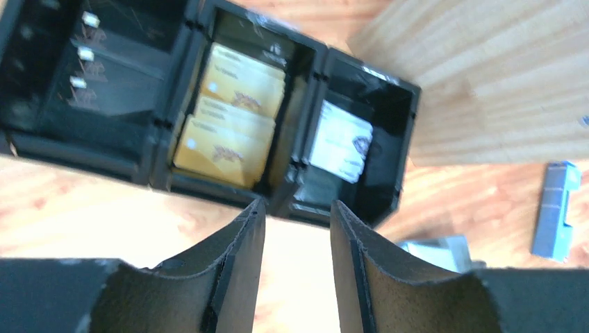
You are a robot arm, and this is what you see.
Question: from the fingertips to the tan VIP credit card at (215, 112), what's the x, y, z offset in inches? axes are x right, y down, z forward.
Answer: (-3.5, -3.1, 6.9)

